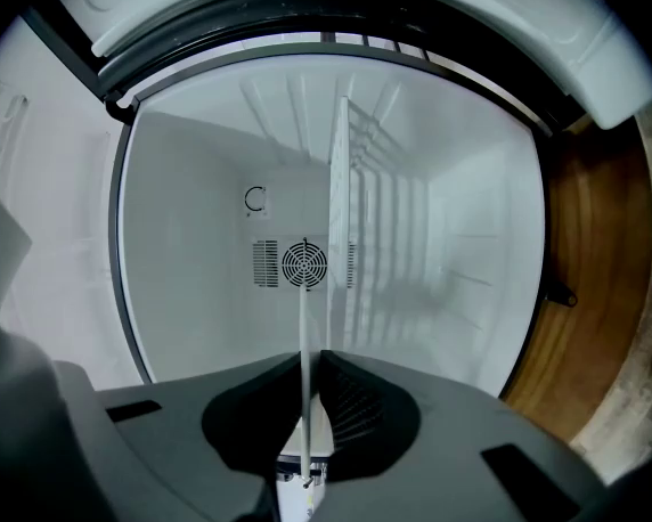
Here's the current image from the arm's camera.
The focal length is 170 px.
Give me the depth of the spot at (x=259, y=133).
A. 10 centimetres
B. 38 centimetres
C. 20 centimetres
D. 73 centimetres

C. 20 centimetres

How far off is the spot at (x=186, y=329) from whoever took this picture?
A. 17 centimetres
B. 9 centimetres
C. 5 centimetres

A. 17 centimetres

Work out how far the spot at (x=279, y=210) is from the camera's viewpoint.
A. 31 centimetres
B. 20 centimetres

A. 31 centimetres

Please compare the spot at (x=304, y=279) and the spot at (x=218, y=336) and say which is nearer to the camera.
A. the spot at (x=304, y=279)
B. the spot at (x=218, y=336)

B. the spot at (x=218, y=336)

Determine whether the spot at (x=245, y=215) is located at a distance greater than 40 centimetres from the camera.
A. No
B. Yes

A. No

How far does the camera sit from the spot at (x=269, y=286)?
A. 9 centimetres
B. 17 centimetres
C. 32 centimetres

C. 32 centimetres

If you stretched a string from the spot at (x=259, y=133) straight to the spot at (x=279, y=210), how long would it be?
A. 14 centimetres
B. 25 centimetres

A. 14 centimetres

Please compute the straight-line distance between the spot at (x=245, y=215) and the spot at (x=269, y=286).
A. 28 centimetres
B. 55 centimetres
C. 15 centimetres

C. 15 centimetres

